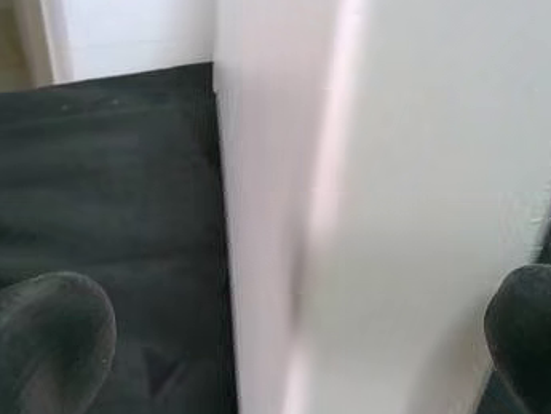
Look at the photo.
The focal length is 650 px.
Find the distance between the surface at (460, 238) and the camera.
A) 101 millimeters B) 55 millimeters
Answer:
A
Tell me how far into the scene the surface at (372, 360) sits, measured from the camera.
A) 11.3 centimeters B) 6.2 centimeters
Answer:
A
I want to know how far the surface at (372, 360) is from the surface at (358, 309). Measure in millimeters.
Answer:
11 millimeters
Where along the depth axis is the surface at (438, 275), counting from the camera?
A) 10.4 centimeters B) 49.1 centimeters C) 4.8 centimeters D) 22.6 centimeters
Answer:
A
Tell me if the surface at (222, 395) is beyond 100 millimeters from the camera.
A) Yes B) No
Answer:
A
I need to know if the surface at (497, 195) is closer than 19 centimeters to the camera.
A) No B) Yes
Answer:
B
